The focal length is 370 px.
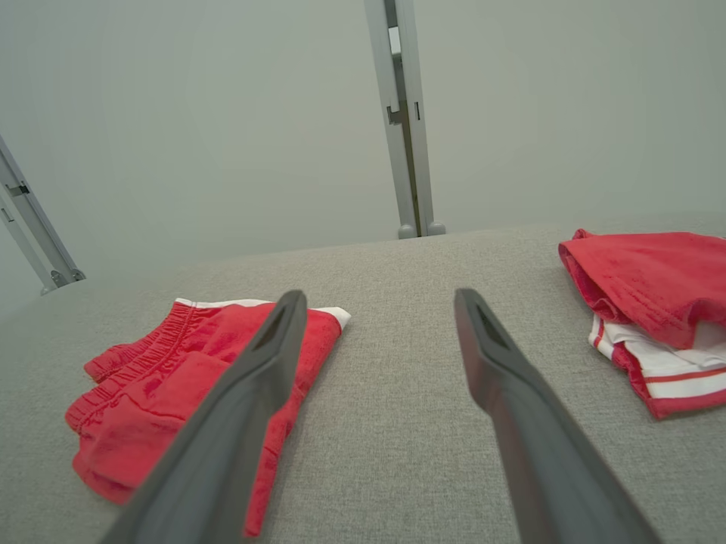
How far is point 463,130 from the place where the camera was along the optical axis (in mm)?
753

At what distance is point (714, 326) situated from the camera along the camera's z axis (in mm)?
234

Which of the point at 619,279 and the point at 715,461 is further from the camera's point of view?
the point at 619,279

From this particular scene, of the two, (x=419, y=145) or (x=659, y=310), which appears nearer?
(x=659, y=310)

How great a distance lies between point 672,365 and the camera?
0.22 metres

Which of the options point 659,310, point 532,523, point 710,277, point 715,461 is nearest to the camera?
point 532,523

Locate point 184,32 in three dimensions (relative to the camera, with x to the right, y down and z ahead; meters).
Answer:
(-0.363, -0.490, 0.750)

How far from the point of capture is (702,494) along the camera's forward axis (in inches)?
7.01

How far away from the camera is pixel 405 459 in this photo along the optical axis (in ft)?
0.73

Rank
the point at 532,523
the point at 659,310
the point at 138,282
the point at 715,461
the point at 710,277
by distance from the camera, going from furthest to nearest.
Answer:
the point at 138,282 > the point at 710,277 > the point at 659,310 > the point at 715,461 > the point at 532,523

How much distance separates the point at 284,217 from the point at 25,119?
67.6 cm

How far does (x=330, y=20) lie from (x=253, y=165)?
1.124 feet

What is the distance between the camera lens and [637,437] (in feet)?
0.68

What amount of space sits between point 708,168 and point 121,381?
3.292ft

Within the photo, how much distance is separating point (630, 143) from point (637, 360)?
26.25 inches

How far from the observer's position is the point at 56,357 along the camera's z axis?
398 millimetres

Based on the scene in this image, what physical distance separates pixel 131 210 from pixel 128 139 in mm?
186

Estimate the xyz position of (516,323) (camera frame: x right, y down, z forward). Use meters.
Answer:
(0.125, 0.042, 0.303)

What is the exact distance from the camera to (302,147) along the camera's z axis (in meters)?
0.83

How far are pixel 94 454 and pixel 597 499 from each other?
266 millimetres

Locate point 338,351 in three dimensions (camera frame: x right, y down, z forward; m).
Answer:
(-0.020, 0.067, 0.313)

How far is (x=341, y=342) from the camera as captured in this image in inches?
12.64

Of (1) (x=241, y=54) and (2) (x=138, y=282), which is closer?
(2) (x=138, y=282)
